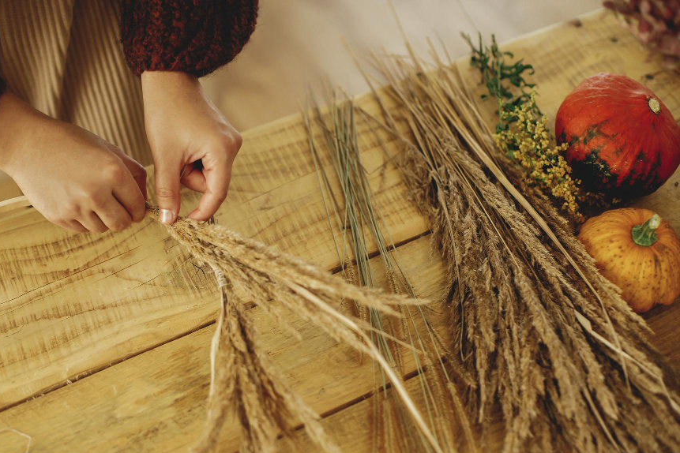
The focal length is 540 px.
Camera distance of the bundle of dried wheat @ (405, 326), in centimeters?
53.7
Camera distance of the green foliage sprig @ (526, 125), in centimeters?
62.6
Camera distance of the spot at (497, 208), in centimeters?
56.4
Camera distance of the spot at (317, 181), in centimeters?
65.6
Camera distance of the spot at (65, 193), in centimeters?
50.9
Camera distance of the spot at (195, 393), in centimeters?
53.3
